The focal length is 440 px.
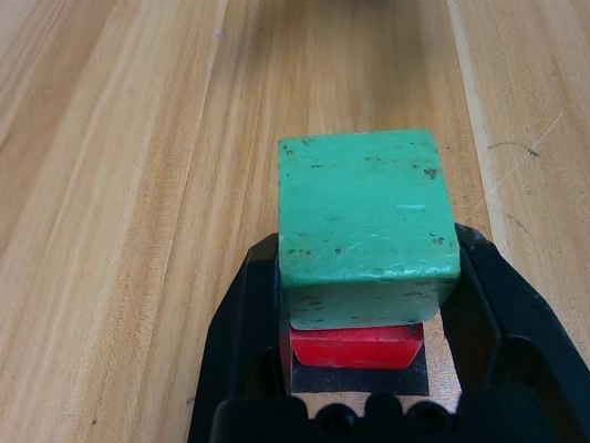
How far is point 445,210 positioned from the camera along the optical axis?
0.097 meters

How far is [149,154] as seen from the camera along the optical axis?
0.732ft

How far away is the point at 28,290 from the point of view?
190mm

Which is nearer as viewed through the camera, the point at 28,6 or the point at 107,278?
the point at 107,278

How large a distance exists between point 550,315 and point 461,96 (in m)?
0.168

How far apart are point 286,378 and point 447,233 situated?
46mm

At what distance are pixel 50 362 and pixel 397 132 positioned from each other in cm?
15.9

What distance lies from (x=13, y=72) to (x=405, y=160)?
0.269 metres

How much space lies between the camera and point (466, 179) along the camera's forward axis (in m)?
0.196

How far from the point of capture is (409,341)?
0.408 ft

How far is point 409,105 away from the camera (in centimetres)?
22.2

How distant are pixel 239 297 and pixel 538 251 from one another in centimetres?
13.9

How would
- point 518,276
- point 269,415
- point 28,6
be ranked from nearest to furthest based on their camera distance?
point 269,415
point 518,276
point 28,6

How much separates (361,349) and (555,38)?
0.212 metres

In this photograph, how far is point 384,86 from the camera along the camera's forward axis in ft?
0.756

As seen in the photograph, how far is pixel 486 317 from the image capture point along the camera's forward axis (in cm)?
8.1

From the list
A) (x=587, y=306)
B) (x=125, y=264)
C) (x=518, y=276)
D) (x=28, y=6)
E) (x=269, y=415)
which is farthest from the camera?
(x=28, y=6)

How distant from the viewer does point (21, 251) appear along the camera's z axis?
201mm

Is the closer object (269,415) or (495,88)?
(269,415)

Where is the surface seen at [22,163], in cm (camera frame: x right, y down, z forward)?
(-14.3, -3.1, 22.9)

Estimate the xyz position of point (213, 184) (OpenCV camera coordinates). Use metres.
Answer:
(-0.039, -0.018, 0.210)

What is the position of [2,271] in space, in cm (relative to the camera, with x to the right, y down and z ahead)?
(-13.1, 2.3, 19.7)

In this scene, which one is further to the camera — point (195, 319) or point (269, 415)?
point (195, 319)
